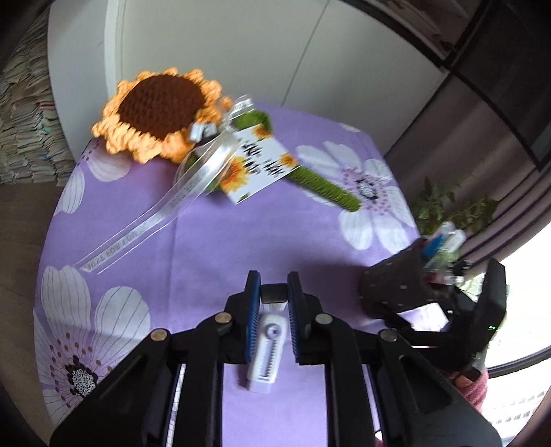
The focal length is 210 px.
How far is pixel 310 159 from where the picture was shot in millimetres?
337

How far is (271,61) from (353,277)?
57.5cm

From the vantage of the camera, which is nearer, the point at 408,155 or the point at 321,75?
the point at 321,75

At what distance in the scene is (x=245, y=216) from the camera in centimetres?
24.4

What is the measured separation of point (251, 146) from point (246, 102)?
83 millimetres

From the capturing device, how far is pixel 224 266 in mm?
206

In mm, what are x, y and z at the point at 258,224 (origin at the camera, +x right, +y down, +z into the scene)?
(-21, 0, 245)

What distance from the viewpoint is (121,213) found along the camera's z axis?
19.3cm

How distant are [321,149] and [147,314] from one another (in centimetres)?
36.3

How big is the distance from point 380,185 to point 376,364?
0.375m

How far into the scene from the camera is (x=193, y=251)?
20.3 cm

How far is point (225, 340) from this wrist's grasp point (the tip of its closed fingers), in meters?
0.065

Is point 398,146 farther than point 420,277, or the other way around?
point 398,146

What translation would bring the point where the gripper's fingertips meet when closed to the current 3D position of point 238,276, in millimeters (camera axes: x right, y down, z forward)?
(-38, 17, 75)

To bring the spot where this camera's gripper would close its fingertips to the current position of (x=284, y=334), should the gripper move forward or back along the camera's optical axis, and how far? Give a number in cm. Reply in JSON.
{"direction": "forward", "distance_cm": 4.3}

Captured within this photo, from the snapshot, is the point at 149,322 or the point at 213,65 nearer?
the point at 149,322

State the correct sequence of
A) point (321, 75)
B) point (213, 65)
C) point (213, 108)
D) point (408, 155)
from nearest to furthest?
point (213, 108)
point (213, 65)
point (321, 75)
point (408, 155)

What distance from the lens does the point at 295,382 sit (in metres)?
0.165

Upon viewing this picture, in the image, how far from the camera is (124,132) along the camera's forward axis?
194 millimetres

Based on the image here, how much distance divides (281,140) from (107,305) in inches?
13.45

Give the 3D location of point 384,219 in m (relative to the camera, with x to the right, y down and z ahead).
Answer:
(0.182, -0.009, 0.325)

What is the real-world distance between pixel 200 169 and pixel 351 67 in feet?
1.957

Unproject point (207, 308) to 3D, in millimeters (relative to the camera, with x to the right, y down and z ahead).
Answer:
(-65, 79, 179)

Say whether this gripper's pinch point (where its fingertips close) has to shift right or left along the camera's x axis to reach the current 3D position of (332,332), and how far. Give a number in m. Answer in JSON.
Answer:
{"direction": "right", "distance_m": 0.021}

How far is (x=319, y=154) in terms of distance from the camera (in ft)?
1.158

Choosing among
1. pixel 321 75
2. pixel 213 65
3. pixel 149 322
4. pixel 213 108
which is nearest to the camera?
pixel 149 322

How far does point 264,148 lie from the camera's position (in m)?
0.267
